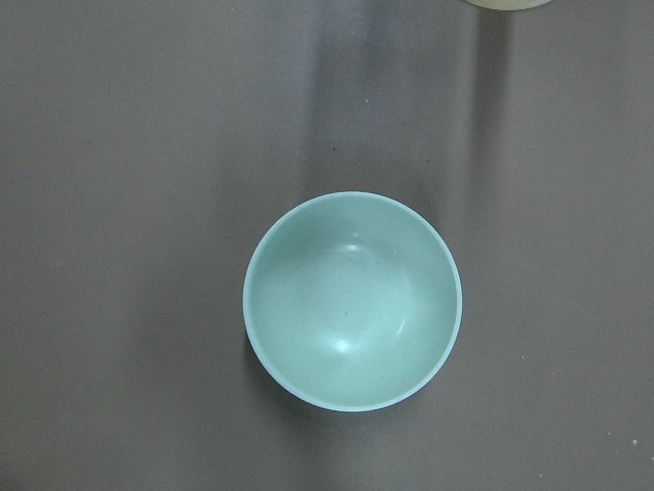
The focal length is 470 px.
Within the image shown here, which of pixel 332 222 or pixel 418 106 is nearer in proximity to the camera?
pixel 332 222

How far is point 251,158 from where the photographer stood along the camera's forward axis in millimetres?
353

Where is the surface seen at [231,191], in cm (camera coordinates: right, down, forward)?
(-7.2, -3.9, 35.1)

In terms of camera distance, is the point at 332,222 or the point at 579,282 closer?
the point at 332,222

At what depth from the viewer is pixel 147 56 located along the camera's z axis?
1.171 ft

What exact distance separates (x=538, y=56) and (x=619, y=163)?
0.331ft

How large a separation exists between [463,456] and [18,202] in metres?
0.375

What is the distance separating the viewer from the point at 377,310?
0.342 m

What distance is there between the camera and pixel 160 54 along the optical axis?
1.172ft

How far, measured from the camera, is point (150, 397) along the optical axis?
340mm

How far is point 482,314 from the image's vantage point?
1.137ft

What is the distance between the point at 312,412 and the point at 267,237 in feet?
0.451

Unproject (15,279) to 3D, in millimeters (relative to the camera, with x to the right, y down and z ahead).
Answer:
(-229, 26, 345)

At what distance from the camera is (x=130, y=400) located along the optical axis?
1.115 feet

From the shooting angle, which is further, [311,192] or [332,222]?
[311,192]

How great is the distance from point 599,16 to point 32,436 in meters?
0.524

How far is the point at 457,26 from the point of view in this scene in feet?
1.183

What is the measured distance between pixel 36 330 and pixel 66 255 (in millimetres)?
59

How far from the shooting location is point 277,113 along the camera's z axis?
35.5cm

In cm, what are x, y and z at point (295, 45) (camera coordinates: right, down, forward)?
(-2.5, -15.1, 35.9)

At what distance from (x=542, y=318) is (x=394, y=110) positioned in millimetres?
188
